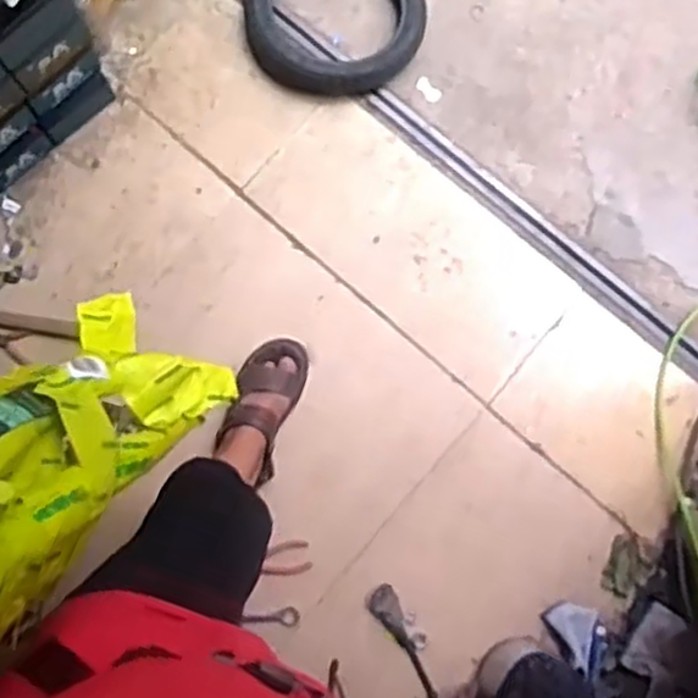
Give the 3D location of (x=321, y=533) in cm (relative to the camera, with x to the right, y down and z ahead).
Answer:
(-5.0, 31.8, 149.8)

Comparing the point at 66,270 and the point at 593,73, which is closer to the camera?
the point at 66,270

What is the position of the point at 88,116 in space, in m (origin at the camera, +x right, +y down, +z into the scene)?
(-0.495, -0.441, 1.539)

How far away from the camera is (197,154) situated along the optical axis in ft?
5.131

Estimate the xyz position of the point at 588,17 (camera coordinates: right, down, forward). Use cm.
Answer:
(48.4, -67.2, 171.6)

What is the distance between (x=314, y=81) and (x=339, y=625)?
0.987 m

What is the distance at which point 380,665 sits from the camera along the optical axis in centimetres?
149.4

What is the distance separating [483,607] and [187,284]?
0.766 metres

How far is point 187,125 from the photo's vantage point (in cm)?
158.3

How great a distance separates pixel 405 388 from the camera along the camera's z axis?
1557 mm

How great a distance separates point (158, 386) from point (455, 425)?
2.702ft

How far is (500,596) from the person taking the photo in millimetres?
1530

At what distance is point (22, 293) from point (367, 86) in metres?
0.762

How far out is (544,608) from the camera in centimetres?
152.9

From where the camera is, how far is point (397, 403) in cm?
155.2

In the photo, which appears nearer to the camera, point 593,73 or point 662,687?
point 662,687

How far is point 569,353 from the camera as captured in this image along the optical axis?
1.569 m

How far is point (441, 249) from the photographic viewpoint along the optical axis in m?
1.584

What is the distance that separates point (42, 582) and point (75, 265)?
100.2 cm

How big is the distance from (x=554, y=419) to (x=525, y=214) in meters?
0.379
